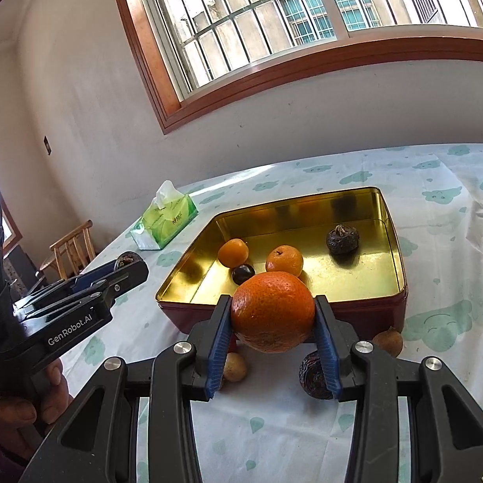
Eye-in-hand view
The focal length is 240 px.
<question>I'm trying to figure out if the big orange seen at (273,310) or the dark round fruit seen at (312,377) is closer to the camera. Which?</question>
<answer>The big orange.</answer>
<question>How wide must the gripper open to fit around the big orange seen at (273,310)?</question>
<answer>1.5 inches.</answer>
